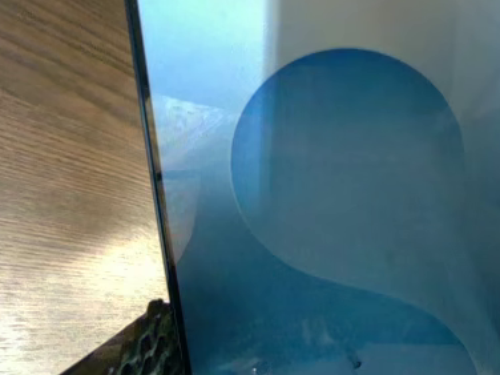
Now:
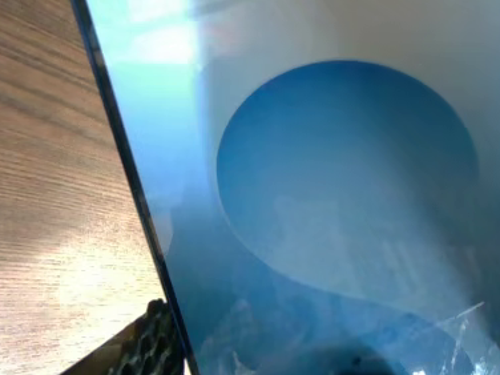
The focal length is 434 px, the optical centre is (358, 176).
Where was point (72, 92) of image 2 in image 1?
hidden
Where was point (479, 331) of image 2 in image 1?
moved
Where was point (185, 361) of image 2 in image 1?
on the gripper
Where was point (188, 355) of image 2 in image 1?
on the gripper
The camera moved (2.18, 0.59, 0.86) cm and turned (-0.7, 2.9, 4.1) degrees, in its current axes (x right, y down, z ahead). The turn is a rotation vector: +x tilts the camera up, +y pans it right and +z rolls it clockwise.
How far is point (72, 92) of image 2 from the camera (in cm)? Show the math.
Same point in image 1: hidden, so can't triangulate
Estimated depth ~ 20.3 cm
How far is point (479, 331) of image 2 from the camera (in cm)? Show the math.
Same point in image 1: it moved, so can't triangulate
Estimated depth ~ 8.8 cm
